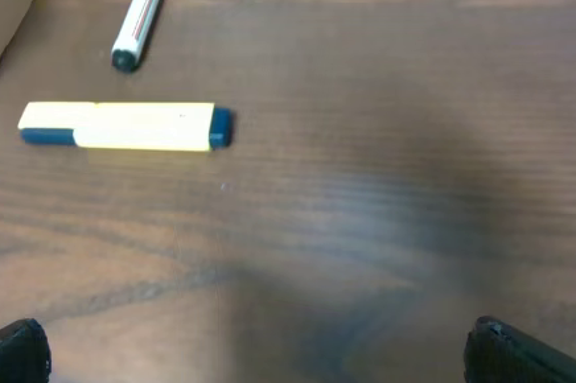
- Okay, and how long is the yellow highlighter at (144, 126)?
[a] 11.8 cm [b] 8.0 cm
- a
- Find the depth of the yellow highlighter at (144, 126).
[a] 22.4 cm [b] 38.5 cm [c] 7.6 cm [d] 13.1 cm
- a
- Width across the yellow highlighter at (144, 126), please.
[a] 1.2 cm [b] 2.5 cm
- b
